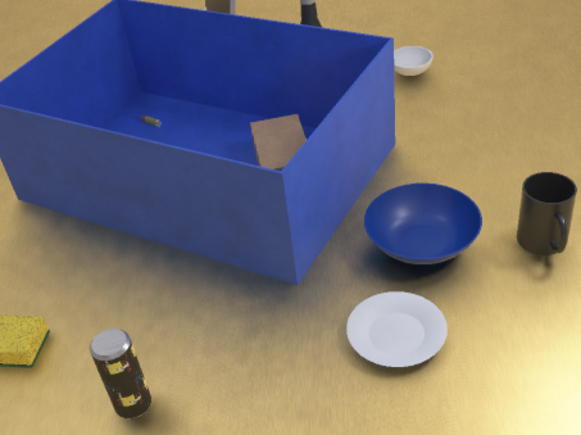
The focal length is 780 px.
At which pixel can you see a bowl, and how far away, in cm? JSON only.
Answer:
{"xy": [422, 222], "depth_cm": 130.3}

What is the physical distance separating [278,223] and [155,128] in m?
0.55

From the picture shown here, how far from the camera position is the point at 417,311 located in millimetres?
1150

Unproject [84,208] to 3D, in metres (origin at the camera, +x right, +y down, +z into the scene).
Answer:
(-0.367, -0.016, 1.386)

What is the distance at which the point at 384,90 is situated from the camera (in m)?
1.36

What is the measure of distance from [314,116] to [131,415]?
71.5 centimetres

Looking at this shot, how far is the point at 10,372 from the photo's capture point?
115.1 cm

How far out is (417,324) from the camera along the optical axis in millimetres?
1138

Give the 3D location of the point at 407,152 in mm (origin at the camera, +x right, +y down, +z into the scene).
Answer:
(216, -121, 1463)

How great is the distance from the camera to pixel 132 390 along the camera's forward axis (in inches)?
40.53

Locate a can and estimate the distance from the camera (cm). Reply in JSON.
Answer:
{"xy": [121, 372], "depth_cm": 100.0}

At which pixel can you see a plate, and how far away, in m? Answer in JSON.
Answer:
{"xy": [396, 329], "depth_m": 1.135}

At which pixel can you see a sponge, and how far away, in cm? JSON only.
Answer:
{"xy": [4, 340], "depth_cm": 115.4}

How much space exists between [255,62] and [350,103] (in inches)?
13.33

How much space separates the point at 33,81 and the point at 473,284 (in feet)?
2.83

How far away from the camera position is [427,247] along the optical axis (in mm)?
1259

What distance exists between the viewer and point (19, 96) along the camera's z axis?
141.8 cm

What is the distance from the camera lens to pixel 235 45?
4.973 ft
